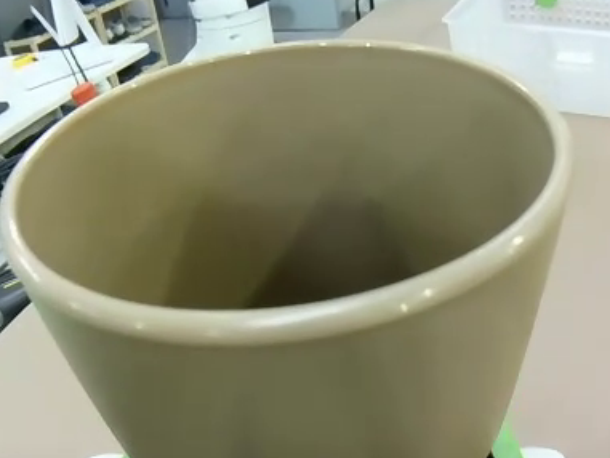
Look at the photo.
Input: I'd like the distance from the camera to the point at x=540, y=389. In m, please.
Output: Around 0.224 meters
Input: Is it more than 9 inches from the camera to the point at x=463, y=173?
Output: No
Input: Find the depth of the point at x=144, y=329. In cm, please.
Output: Around 5.6 centimeters
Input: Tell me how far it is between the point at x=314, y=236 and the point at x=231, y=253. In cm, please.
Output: Around 1.9 centimeters
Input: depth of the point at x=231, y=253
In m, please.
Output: Around 0.128 meters
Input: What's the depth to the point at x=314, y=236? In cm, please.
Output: Around 13.0 centimeters
